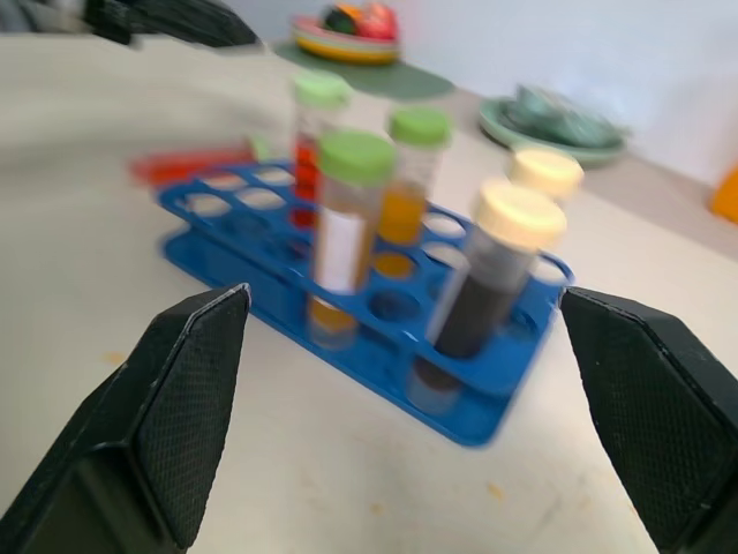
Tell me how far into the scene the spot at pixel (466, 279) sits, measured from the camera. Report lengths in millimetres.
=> Maybe 191 millimetres.
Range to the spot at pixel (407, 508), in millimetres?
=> Estimated at 198 millimetres.
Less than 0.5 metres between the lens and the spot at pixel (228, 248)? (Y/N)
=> Y
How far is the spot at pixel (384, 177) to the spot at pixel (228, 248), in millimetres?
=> 110 millimetres
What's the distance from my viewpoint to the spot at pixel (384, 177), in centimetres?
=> Roughly 20.1 centimetres.
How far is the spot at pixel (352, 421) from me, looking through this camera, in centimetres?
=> Roughly 23.0 centimetres.
